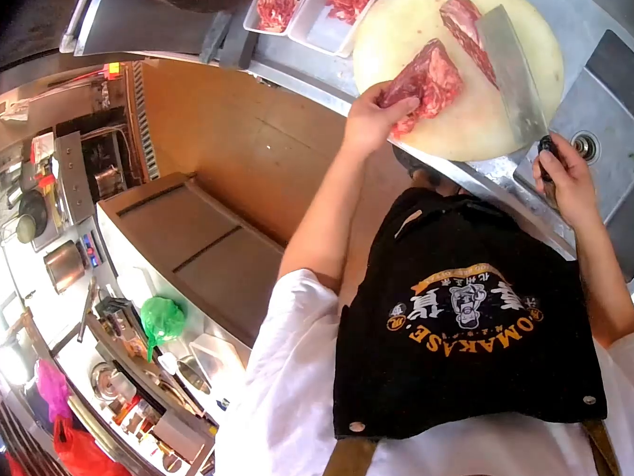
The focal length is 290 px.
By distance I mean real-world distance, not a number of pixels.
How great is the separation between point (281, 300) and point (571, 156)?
43.0 cm

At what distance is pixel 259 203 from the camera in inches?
72.73

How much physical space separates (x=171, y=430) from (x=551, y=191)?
4.321ft

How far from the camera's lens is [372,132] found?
38.4 centimetres

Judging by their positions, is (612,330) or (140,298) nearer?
(612,330)

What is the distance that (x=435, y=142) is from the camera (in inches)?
18.95

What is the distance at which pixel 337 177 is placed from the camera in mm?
399

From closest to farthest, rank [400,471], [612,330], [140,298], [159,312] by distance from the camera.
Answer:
[400,471] → [612,330] → [159,312] → [140,298]

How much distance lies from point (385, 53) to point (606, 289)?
535 mm

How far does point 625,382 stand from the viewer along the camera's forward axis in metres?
0.119

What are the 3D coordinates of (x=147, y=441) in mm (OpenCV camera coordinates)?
(-2010, 2038, 2140)

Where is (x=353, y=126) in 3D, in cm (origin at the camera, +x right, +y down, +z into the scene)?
(4.6, -15.9, 39.1)

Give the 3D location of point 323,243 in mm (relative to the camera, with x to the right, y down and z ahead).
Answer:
(9, 7, 401)

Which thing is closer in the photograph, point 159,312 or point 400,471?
point 400,471

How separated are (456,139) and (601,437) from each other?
1.613ft

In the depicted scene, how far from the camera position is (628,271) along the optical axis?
19.41 inches

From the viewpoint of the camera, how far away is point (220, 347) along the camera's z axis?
1.145 meters

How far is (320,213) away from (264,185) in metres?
1.477

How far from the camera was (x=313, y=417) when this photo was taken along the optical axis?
196 mm

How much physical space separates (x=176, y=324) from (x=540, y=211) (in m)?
1.331

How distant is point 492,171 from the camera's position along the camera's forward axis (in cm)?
48.0

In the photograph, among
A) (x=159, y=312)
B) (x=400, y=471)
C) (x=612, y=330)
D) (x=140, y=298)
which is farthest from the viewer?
(x=140, y=298)
